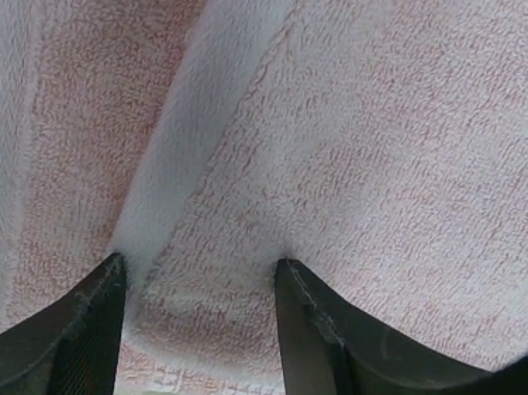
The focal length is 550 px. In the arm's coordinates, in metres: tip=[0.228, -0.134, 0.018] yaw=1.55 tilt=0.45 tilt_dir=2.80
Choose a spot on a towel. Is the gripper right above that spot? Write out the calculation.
Towel: at (382, 73)
Where the gripper would land: (202, 264)
Gap right in the picture ≈ 0.043 m
Gap up in the picture ≈ 0.052 m
Picture right, in the arm's axes = (cos(yaw), sin(yaw)) = (cos(1.55), sin(1.55)) = (0.021, 1.000)
Picture up, in the arm's axes = (-sin(yaw), cos(yaw)) = (-1.000, 0.021)
Move = gap right × picture right + gap up × picture up = 0.043 × (0.021, 1.000) + 0.052 × (-1.000, 0.021) = (-0.051, 0.044) m
New position = tip + move = (0.228, -0.134) + (-0.051, 0.044) = (0.177, -0.090) m
Length of the move = √((-0.051)² + 0.044²) = 0.067 m
Lined up (within 0.02 m)? 0.067 ≥ 0.02, so no
